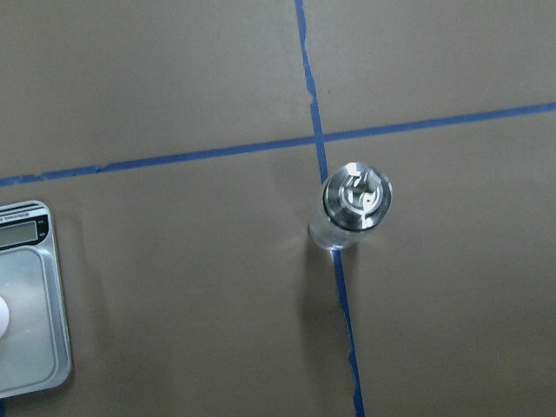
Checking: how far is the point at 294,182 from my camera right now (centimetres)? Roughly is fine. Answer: 48
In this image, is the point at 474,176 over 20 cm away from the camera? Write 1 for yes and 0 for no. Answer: 1
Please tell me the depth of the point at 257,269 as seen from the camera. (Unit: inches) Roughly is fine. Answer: 18
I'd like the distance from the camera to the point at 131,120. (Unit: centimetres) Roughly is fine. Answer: 49
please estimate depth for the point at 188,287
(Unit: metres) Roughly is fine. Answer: 0.46
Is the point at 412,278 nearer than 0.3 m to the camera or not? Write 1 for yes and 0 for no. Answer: 0
